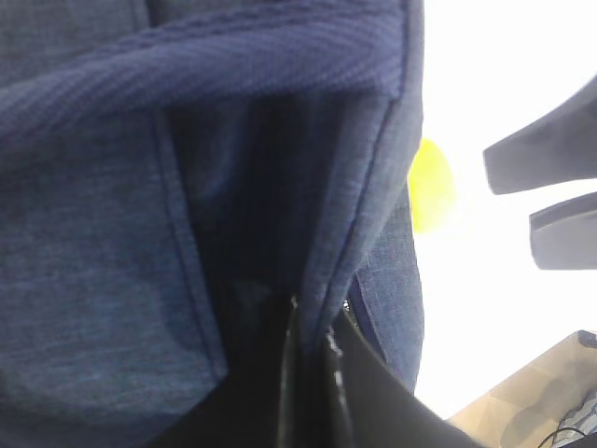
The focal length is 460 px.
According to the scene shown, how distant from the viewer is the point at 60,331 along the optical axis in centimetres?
15.9

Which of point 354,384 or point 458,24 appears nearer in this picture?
point 354,384

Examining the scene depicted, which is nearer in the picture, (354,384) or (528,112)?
(354,384)

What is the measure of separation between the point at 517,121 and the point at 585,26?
11.3cm

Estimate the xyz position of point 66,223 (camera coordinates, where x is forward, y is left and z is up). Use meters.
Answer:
(0.156, 0.078, -0.005)

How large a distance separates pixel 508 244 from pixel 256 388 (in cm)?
36.6

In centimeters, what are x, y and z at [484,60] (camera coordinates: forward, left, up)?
(35.6, -14.3, 11.5)

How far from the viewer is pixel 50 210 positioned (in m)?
0.155

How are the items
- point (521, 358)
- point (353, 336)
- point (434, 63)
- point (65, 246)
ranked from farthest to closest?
point (521, 358)
point (434, 63)
point (65, 246)
point (353, 336)

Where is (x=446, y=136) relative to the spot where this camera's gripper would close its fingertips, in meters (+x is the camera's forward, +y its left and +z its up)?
(0.227, -0.109, 0.090)

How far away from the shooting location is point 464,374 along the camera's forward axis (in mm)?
386

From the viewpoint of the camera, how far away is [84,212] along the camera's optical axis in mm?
156

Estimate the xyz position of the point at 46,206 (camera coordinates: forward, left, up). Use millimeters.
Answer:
(154, 84, 1)

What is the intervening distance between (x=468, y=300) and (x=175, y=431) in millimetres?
355

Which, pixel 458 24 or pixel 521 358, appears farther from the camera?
pixel 521 358

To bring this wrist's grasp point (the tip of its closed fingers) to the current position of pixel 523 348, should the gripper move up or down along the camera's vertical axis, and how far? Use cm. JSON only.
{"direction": "down", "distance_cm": 8.9}

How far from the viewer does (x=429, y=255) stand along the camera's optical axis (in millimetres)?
356

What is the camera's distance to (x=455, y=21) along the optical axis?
340mm

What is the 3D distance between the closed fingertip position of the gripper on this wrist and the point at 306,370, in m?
0.023

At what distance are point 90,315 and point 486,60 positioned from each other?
12.97 inches

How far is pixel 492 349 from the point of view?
397 mm

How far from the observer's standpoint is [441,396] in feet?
1.237

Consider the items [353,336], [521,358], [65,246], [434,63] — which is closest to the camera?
[353,336]

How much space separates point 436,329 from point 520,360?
0.107 m

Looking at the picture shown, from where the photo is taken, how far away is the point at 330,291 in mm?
137

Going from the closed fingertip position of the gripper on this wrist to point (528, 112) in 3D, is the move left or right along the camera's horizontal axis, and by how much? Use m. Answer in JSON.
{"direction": "right", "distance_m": 0.187}
